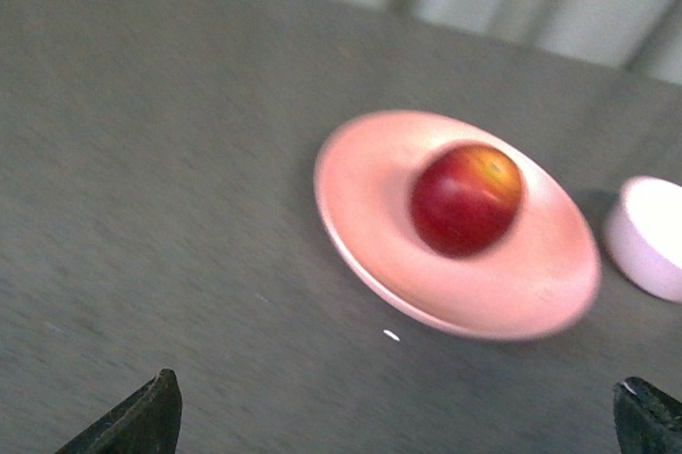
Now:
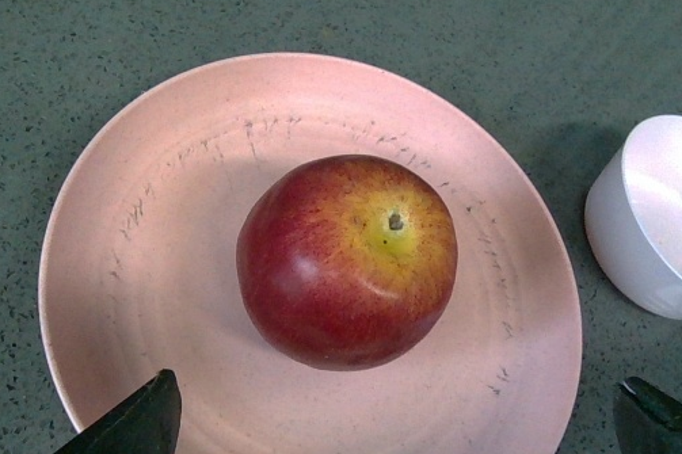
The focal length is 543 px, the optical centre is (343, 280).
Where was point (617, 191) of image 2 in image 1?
[624, 212]
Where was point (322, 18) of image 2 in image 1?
[449, 113]
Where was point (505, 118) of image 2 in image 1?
[557, 180]
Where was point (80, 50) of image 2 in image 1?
[323, 107]
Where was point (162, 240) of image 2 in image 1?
[363, 191]
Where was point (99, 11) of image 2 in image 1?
[333, 92]
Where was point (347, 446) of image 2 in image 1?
[455, 301]
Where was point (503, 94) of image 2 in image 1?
[557, 168]
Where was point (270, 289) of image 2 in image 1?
[432, 194]
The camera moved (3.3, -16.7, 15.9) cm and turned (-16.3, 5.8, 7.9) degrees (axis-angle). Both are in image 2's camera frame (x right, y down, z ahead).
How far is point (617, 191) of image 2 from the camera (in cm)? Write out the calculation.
Match in image 1: (624, 212)
Lens distortion: small
Corrected for the turn = (624, 212) rotated by (16.3, -5.8, -7.9) degrees = (556, 15)
Parallax in y = 15 - 191 = -176 px
Pixels from centre = 15 - 280 = -265 px
Depth = (focal length * move down - pixels from centre * move ahead) / parallax = (543 * (-16.7) - (-265) * 15.9) / (-176) = (-9068.1 - (-4213.5)) / (-176) = -4854.6 / (-176) = 27.6 cm
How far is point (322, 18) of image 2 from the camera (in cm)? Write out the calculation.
Match in image 1: (449, 113)
Lens distortion: small
Corrected for the turn = (449, 113) rotated by (16.3, -5.8, -7.9) degrees = (365, -85)
Parallax in y = -85 - 18 = -103 px
Pixels from centre = -85 - 280 = -365 px
Depth = (focal length * move down - pixels from centre * move ahead) / parallax = (543 * (-16.7) - (-365) * 15.9) / (-103) = (-9068.1 - (-5803.5)) / (-103) = -3264.6 / (-103) = 31.7 cm
